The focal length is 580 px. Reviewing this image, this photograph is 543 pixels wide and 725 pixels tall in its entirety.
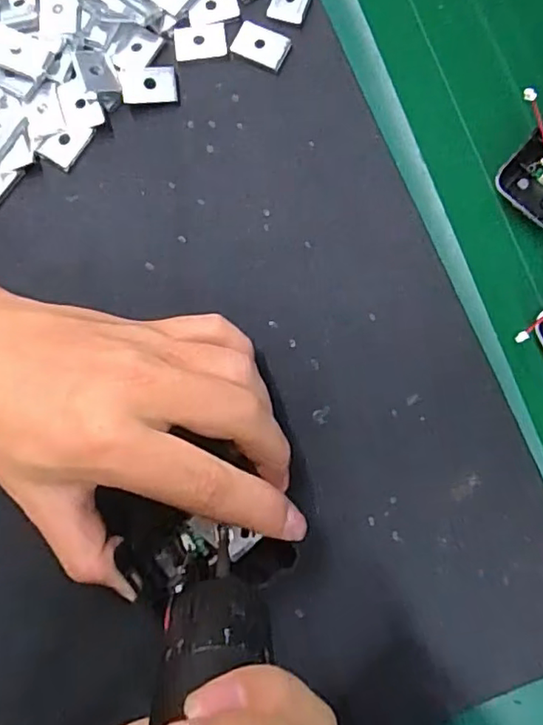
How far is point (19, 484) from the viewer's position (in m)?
0.238

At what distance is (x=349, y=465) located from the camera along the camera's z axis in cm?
27.7

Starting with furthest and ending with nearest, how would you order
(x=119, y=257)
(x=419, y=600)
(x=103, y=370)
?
(x=119, y=257), (x=419, y=600), (x=103, y=370)

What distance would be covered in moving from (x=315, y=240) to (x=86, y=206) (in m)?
0.121

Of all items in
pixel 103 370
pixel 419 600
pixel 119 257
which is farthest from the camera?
pixel 119 257

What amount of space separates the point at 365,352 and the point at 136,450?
119 mm

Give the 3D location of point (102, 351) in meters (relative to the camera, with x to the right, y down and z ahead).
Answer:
(-0.064, -0.006, 0.227)

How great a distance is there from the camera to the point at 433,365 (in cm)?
27.6

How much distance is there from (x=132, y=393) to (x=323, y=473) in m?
0.104

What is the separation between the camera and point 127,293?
291 mm

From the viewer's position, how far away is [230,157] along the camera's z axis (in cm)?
29.5

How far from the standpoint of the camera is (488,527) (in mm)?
269

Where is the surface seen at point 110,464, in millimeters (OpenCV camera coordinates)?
(-55, 34, 212)

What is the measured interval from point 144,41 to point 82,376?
0.640ft

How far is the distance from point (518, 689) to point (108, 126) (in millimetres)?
328

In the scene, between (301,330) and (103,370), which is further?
(301,330)

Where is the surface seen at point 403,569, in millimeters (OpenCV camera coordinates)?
(59, 88, 269)

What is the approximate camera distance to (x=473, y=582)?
26.7 centimetres

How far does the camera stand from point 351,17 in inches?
11.75

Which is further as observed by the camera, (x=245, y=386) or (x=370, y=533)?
(x=370, y=533)

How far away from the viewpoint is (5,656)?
0.287 meters

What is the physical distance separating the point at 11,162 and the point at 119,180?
2.13 inches

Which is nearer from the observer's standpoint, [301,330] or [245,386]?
[245,386]
